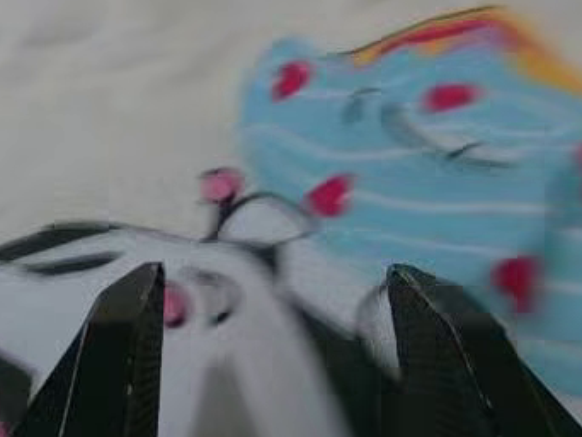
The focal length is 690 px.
the point at 113,164 range from camera: 192 millimeters
estimated depth of the point at 85,257: 162 millimeters
the point at 51,393 z-depth: 77 millimeters
the point at 194,419 camera distance: 136 millimeters
distance from camera to the point at 363,9: 233 millimeters
estimated 3D distance, the point at 51,393 to the point at 479,284: 104 millimeters
the point at 264,107 or the point at 479,284 nearer camera: The point at 479,284
